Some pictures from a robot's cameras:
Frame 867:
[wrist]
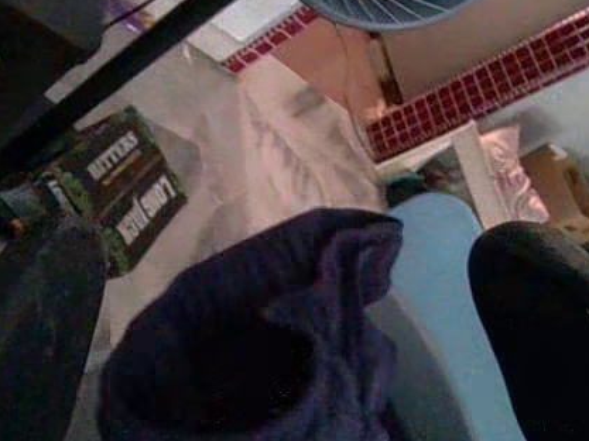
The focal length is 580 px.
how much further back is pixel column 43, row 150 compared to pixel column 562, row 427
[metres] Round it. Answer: around 0.83 metres
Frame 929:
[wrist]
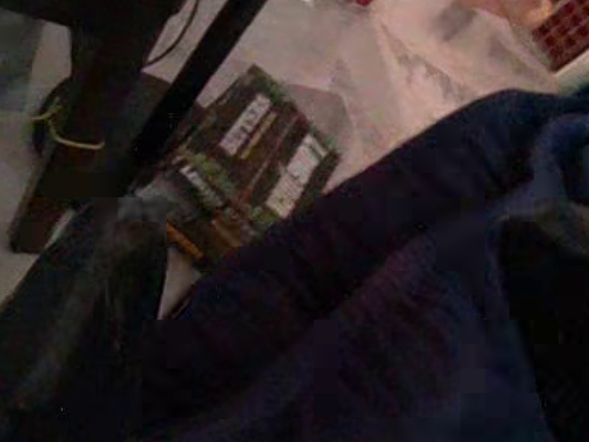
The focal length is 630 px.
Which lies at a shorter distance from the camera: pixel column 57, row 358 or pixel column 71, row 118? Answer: pixel column 57, row 358
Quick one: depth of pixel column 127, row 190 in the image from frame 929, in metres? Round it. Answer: around 0.89 metres
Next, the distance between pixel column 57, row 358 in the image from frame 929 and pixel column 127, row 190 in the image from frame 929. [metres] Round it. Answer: around 0.86 metres
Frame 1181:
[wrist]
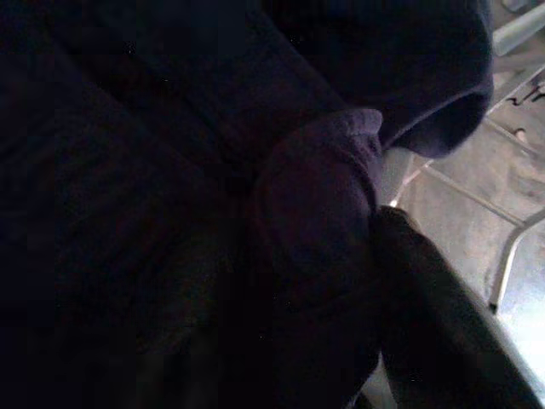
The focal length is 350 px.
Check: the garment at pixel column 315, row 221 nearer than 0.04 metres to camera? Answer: nope
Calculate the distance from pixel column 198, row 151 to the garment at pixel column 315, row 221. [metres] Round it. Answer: around 0.04 metres
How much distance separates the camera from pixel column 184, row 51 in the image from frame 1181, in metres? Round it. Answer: around 0.10 metres
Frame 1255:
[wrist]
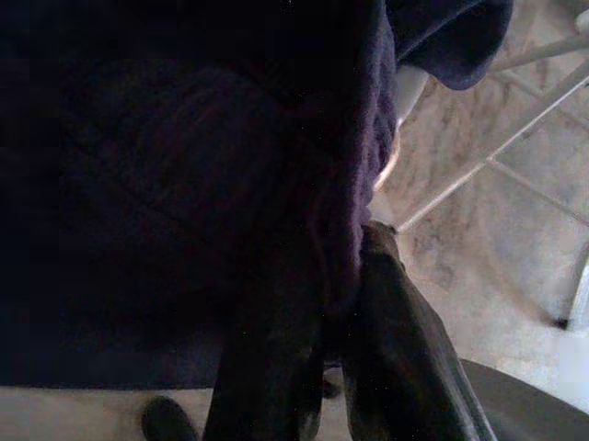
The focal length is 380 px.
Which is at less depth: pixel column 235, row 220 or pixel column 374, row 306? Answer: pixel column 374, row 306
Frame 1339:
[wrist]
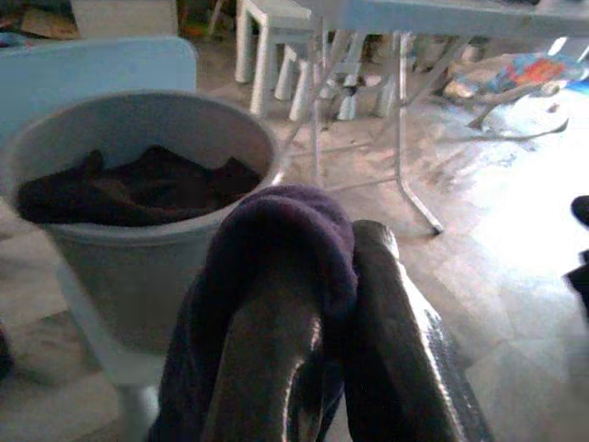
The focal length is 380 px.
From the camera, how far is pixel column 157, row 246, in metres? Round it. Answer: around 0.37 metres
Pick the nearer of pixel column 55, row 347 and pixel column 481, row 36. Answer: pixel column 481, row 36
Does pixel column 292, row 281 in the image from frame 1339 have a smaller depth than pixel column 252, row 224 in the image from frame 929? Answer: yep
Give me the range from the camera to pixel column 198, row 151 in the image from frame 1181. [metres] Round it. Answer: around 0.10 metres
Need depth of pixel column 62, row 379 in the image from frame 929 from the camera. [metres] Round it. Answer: around 0.06 metres
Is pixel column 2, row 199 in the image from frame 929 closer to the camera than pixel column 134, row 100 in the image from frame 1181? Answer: nope
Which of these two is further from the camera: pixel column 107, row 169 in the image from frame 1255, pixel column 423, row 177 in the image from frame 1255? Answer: pixel column 423, row 177 in the image from frame 1255
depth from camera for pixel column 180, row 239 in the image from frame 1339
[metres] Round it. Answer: around 0.37 metres
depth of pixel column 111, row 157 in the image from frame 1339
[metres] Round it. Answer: around 0.60 metres
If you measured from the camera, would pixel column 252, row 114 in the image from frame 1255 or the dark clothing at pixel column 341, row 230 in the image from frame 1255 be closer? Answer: the dark clothing at pixel column 341, row 230 in the image from frame 1255
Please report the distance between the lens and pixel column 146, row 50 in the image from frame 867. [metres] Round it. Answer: around 0.76 metres
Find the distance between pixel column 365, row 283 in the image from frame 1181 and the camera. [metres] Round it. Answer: around 0.08 metres
